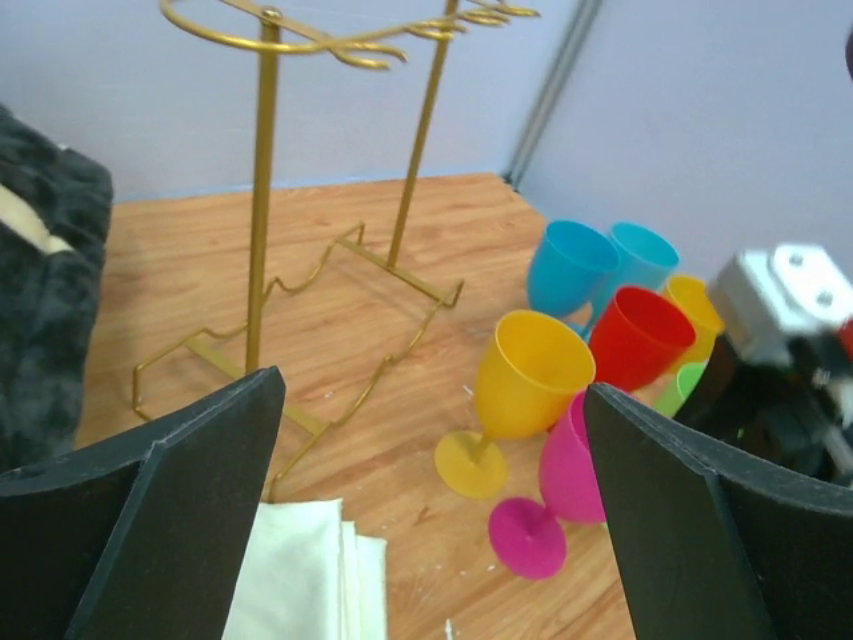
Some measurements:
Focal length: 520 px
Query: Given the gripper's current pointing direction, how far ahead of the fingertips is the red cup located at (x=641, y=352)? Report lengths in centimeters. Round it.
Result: 20 cm
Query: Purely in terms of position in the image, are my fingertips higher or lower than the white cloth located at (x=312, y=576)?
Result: higher
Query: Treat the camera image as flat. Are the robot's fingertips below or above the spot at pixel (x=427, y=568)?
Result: above
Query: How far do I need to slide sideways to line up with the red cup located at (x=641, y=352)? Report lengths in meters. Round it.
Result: right: 0.18 m
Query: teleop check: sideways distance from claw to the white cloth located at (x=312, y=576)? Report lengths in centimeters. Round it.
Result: left: 9 cm
